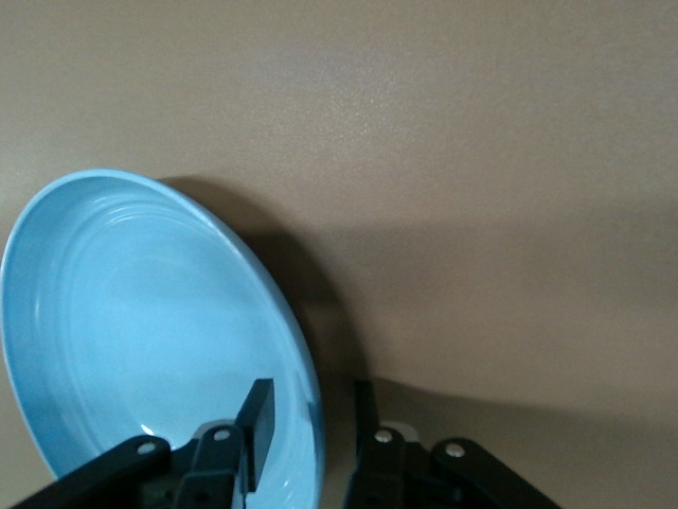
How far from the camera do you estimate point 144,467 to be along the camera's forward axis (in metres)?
0.10

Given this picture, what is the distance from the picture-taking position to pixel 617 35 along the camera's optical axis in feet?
0.36

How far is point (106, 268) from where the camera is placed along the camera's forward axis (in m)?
0.20

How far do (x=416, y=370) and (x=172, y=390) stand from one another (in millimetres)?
124

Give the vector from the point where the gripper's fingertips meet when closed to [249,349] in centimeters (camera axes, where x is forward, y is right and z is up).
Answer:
(1.0, -2.8, 2.0)

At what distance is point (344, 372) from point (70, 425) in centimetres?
18.0

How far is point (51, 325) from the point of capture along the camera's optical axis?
0.22 metres

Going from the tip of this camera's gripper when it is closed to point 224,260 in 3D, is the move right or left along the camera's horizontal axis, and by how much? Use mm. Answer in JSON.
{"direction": "left", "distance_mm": 38}

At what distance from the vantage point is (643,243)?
4.52 inches

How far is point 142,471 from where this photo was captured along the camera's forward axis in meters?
0.10

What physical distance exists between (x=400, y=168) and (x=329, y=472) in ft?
0.43

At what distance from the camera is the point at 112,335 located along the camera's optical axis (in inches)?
8.35

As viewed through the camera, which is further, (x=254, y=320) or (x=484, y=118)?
(x=254, y=320)

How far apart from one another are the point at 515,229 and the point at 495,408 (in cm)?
6.3

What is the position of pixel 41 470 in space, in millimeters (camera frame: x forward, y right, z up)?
(286, -211, -151)

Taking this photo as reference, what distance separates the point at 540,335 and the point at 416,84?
0.09 m

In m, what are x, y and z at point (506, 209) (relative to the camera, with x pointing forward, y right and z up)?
(0.128, 0.052, 0.015)

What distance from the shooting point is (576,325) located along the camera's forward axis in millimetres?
126

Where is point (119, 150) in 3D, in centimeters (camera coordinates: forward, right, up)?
(19.5, -10.7, 5.1)

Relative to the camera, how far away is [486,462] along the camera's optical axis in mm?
104

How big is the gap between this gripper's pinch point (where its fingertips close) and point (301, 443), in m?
0.02

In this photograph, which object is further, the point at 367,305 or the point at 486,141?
the point at 367,305

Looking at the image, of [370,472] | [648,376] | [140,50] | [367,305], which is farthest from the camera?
[140,50]

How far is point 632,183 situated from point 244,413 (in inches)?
5.31

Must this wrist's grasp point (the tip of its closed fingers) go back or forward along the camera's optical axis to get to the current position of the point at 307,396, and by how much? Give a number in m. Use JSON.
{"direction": "back", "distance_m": 0.025}

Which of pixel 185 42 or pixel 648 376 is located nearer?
pixel 648 376

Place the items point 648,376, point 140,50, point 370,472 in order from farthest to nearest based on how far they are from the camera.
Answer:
point 140,50
point 648,376
point 370,472
